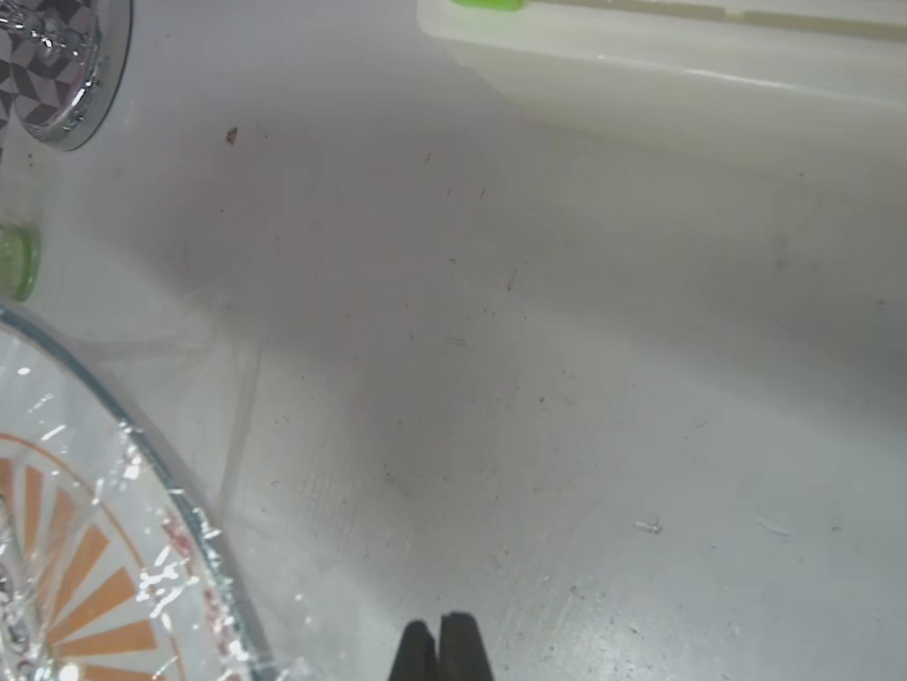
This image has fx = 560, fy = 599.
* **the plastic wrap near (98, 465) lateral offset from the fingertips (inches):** 2.8 left
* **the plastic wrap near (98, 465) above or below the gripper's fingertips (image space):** above
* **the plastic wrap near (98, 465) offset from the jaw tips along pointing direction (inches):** 1.6
